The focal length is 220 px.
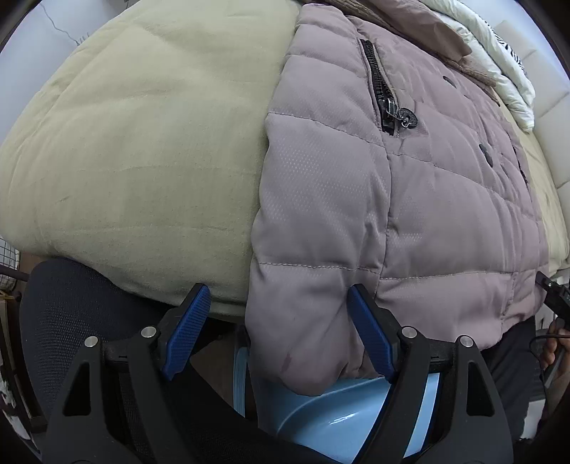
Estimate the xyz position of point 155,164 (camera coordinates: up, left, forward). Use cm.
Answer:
(4.0, 7.3, 11.1)

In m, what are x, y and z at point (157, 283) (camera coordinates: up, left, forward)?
(-0.030, 0.069, 0.109)

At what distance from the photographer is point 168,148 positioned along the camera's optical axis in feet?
0.38

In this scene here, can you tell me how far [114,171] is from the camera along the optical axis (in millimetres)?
108

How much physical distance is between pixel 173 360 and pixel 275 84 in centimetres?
17.6

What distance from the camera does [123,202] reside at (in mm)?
105

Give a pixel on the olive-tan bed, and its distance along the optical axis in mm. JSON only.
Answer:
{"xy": [142, 143], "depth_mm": 114}

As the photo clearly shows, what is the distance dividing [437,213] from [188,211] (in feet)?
0.51

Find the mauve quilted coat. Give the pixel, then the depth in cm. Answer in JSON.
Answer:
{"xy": [356, 200], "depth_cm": 11.1}

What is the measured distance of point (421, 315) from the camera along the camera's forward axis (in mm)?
114

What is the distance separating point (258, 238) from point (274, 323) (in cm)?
4.2

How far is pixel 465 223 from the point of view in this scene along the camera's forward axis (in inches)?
4.84

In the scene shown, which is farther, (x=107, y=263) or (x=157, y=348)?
(x=107, y=263)

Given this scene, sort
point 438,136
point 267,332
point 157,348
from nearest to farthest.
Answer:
point 157,348
point 267,332
point 438,136

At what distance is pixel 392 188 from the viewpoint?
125 mm

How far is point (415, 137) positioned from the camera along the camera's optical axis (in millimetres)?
135

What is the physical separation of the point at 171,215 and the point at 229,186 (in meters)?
0.04

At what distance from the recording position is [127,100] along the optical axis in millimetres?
121

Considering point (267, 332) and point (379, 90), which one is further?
point (379, 90)
